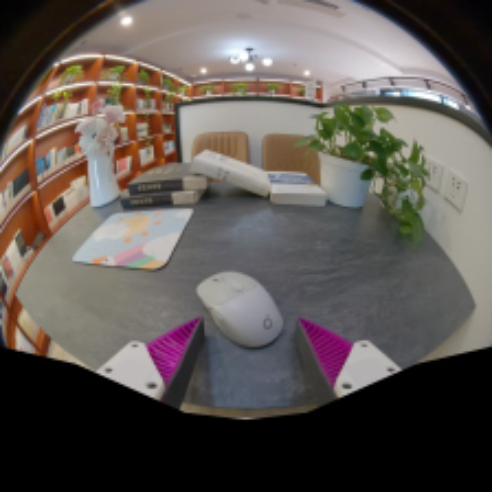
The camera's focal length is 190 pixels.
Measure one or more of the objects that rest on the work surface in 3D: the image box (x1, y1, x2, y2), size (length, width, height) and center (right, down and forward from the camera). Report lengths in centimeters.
white computer mouse: [198, 272, 283, 347], [9.5, 5.7, 3.8], [-0.9, 6.6, 19.5] cm

